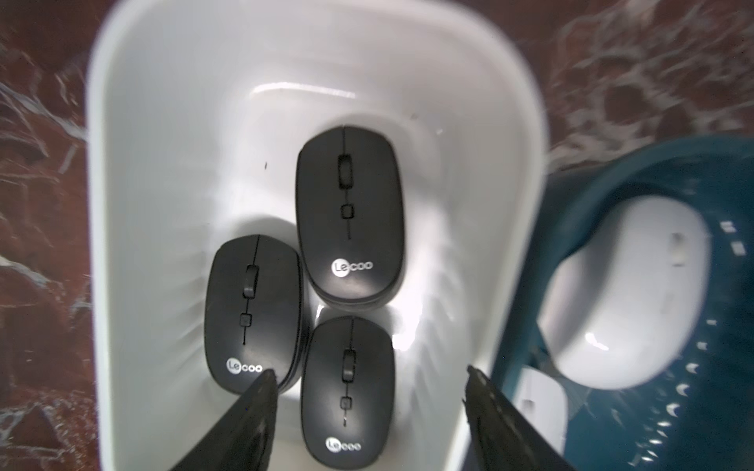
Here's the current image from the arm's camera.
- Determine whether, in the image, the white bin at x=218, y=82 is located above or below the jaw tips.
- The white bin at x=218, y=82 appears above the jaw tips in the image.
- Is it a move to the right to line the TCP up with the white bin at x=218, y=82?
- No
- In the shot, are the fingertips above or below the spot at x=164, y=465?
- The fingertips appear above the spot at x=164, y=465 in the shot.
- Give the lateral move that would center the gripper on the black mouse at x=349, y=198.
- Seen from the wrist camera, the black mouse at x=349, y=198 is offset from the fingertips by 0.012 m left.
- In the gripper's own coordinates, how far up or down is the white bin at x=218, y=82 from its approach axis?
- The up/down offset of the white bin at x=218, y=82 from the tool axis, in the end effector's frame, is 0.092 m up.
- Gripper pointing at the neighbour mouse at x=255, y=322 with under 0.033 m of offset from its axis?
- No
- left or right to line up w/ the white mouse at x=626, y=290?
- Relative to the gripper, the white mouse at x=626, y=290 is on the right.
